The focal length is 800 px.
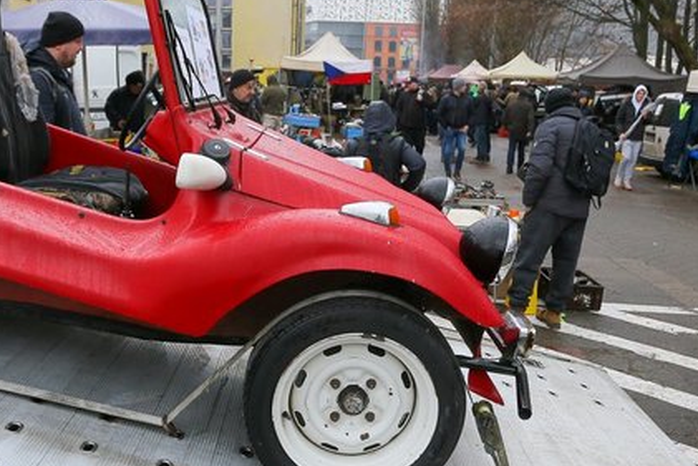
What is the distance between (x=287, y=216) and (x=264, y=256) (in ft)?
0.48

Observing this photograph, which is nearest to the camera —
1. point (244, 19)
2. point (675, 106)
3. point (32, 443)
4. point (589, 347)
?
point (32, 443)

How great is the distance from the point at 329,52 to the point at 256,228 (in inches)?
829

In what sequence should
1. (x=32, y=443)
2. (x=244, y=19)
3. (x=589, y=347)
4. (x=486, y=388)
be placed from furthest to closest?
1. (x=244, y=19)
2. (x=589, y=347)
3. (x=486, y=388)
4. (x=32, y=443)

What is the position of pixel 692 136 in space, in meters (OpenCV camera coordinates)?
(7.63, -2.10, 19.06)

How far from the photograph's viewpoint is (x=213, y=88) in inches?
132

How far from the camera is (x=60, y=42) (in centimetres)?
492

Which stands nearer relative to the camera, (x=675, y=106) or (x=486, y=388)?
(x=486, y=388)

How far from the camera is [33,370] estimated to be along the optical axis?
2851 millimetres

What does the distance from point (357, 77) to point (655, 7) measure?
803 centimetres

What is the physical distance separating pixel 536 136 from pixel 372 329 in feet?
14.9

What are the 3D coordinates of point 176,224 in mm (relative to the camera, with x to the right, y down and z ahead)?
(-575, -25, 2606)

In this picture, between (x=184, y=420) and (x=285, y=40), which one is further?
(x=285, y=40)

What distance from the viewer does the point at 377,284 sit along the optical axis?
8.64 ft

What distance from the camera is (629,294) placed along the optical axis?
8.40 meters

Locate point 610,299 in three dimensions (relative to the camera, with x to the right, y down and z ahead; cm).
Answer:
(255, 68, 816)

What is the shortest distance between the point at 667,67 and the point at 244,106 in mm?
24299

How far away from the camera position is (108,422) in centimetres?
263

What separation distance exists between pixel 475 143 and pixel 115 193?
19.2 meters

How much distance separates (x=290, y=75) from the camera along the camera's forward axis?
92.5 feet

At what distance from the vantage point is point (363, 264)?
8.06 ft

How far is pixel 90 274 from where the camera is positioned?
2.51 meters

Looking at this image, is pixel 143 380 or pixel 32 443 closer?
pixel 32 443
